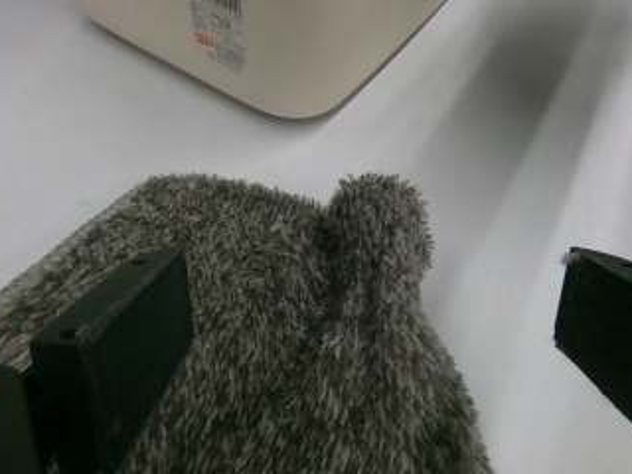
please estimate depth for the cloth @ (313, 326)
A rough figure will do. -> 14 centimeters
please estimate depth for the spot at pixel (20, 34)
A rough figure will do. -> 24 centimeters
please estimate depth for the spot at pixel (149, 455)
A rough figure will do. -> 11 centimeters
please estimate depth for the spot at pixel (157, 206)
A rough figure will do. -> 15 centimeters
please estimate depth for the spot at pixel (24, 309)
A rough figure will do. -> 12 centimeters
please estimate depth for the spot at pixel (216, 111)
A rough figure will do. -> 22 centimeters
